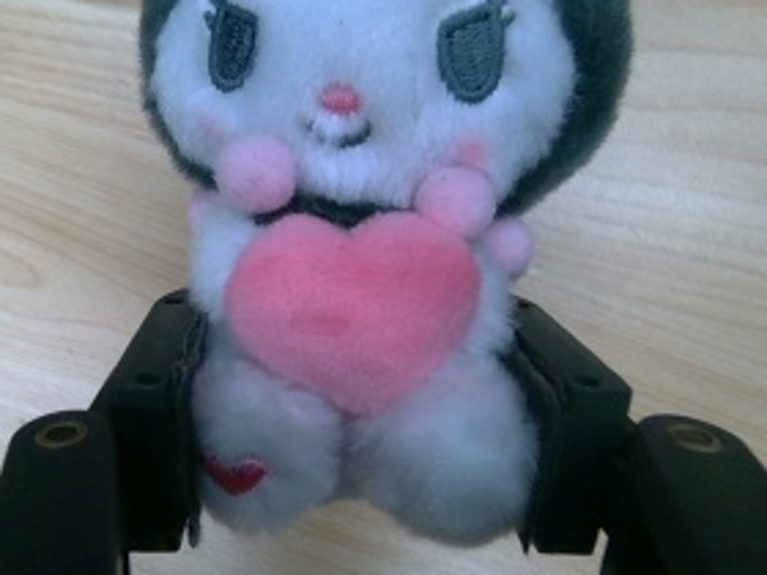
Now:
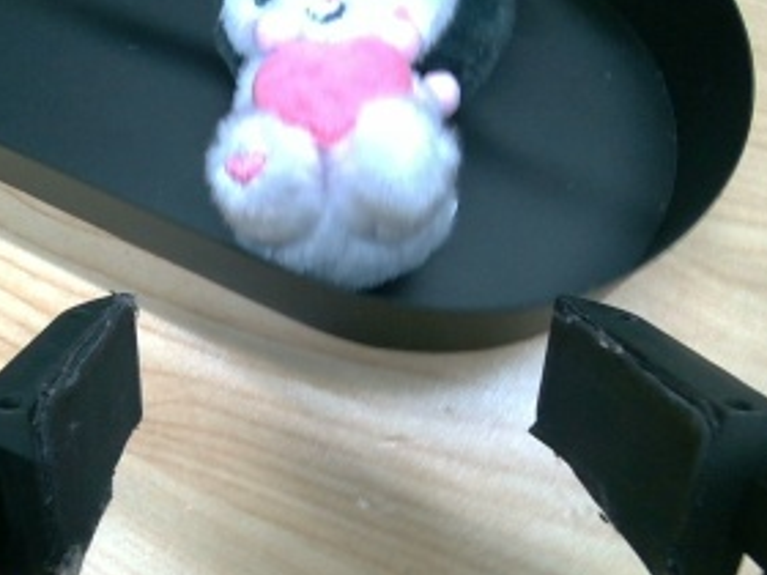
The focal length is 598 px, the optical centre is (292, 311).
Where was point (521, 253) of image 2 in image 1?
out of view
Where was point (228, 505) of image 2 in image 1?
[16, 101]
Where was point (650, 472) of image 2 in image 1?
on the gripper
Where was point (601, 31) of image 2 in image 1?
out of view
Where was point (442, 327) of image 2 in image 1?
out of view
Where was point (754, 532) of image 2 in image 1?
on the gripper
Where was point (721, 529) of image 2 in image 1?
on the gripper
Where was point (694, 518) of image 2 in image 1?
on the gripper
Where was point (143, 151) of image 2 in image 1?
out of view
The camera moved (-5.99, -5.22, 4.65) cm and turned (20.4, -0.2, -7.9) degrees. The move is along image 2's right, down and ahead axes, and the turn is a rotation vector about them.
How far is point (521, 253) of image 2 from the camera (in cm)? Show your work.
Same point in image 1: out of view, so can't triangulate
Depth ≈ 15.8 cm
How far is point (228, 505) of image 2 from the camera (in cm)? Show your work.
Same point in image 1: (16, 101)
Lens distortion: small
With the camera's turn undone = (16, 101) rotated by (-20.4, 0.2, 7.9) degrees = (52, 289)
Parallax in y = 289 − 505 = -216 px
Pixels from centre = 289 − 311 = -22 px
Depth = (focal length × move down − pixels from centre × move ahead) ÷ parallax = (598 × (-5.22) − (-22) × 4.65) ÷ (-216) = (-3121.56 − (-102.3)) ÷ (-216) = -3019.26 ÷ (-216) = 14.0 cm
